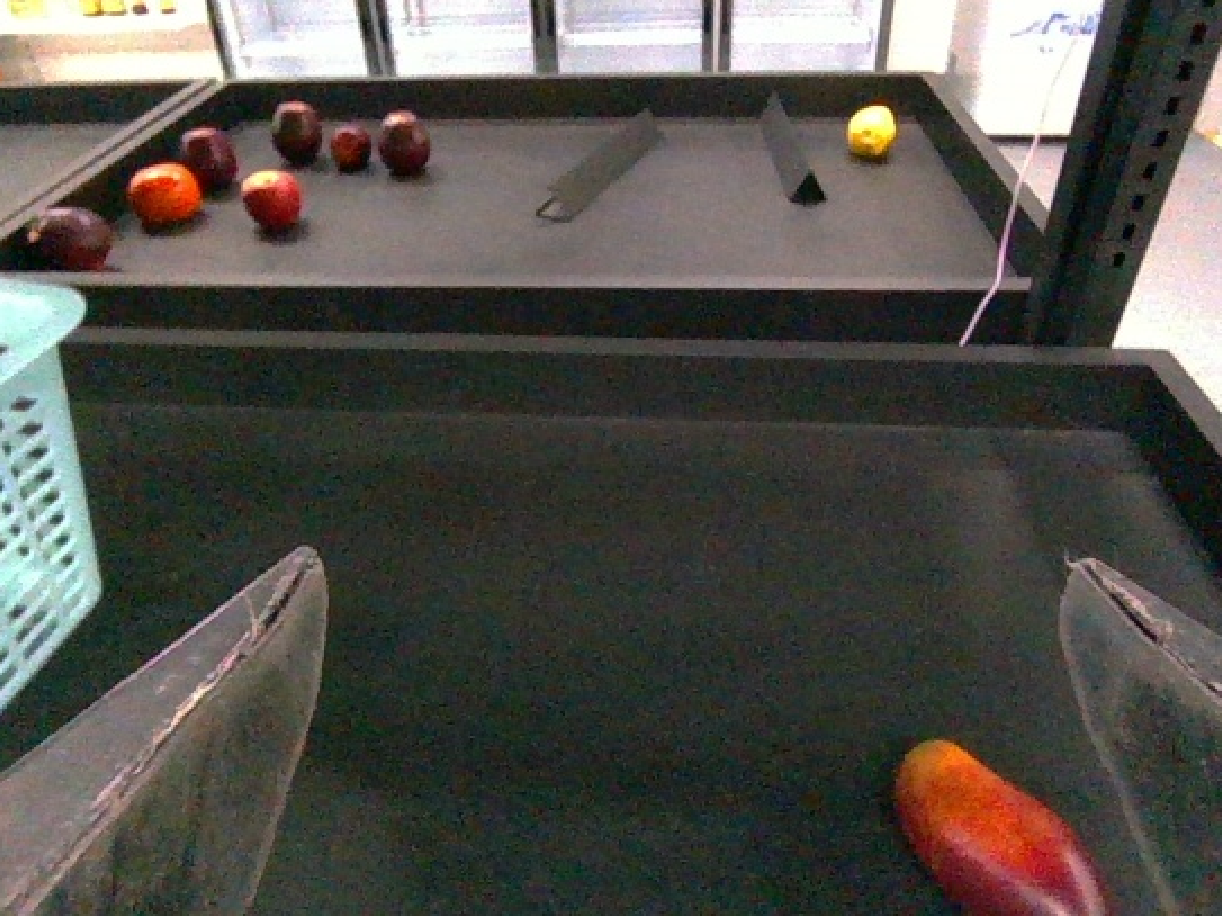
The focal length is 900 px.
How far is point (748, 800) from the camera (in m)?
0.501
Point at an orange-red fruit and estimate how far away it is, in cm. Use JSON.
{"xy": [1000, 840], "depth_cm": 42.9}
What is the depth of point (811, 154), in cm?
134.1
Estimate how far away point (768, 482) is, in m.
0.734
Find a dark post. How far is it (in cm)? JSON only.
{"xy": [1162, 82], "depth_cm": 64.9}
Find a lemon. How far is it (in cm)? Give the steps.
Position in the image: (869, 129)
Opposite edges: (872, 104), (872, 160)
Size in pixels = 160 - 104 = 56 px
Actual size ~ 8.3 cm
Distance = focal length * actual size / size in pixels = 900 * 8.3 / 56 = 133.4 cm
